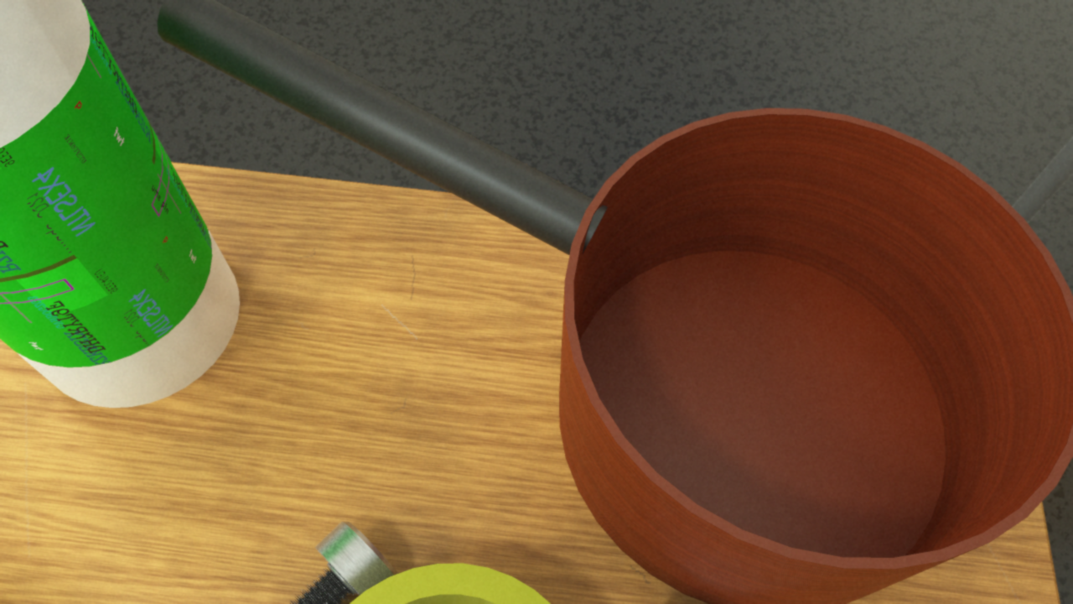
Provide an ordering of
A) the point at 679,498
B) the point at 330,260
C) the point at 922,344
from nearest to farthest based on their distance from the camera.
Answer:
1. the point at 679,498
2. the point at 922,344
3. the point at 330,260

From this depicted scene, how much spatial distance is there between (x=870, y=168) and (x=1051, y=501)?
3.187 feet

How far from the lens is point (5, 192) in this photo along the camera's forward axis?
0.239m

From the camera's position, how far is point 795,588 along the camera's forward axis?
27.0cm

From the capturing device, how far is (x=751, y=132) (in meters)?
0.326

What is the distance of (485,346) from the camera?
37.5 centimetres

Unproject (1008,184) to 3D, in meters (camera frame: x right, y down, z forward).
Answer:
(0.742, -0.185, 1.337)

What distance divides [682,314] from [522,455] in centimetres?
9.6

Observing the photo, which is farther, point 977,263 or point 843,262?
point 843,262

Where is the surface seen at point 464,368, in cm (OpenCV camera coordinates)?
(-3.1, 2.9, 36.9)

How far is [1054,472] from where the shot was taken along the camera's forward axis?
25.3cm

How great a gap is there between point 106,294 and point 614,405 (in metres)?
0.198

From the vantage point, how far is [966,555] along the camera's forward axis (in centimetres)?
33.4

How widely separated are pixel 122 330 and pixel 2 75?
11.7 centimetres

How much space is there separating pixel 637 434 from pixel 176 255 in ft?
0.633

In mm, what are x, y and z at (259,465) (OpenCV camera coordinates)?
(-113, 66, 346)

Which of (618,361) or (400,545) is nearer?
(400,545)

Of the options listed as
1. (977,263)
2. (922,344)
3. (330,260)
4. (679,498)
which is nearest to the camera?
(679,498)

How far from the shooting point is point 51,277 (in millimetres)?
272

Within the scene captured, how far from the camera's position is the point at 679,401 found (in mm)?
359

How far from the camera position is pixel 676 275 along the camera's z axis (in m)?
0.390

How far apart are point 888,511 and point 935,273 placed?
0.097 metres
